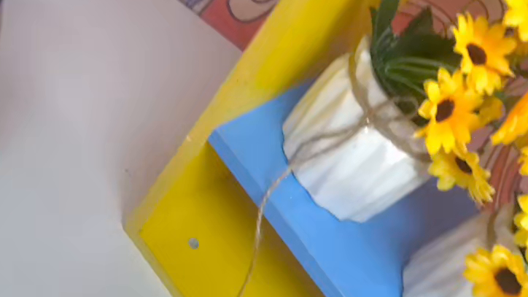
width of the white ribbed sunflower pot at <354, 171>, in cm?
Approximately 6.9 cm

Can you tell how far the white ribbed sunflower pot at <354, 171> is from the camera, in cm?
Approximately 26.6 cm

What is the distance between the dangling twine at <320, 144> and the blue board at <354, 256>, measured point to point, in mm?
Approximately 74 mm

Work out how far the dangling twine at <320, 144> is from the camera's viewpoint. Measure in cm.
Approximately 27.1 cm

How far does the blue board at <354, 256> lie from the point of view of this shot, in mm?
Approximately 302 mm

